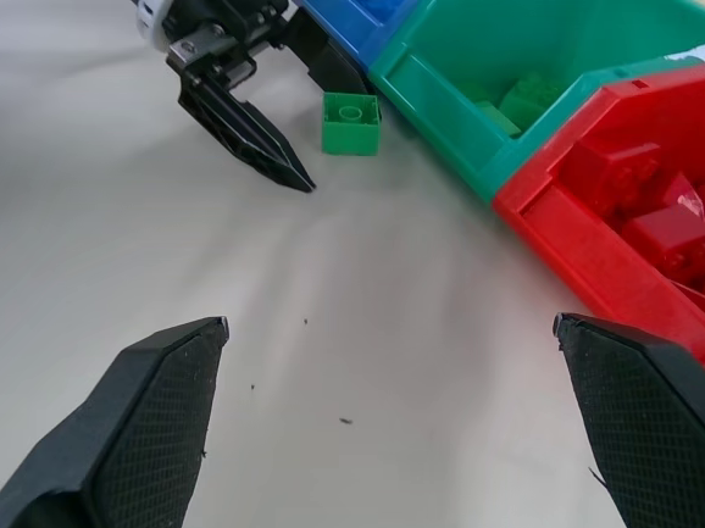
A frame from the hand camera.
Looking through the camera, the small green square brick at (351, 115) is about 26 cm away.
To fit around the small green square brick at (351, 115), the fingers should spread 3 cm.
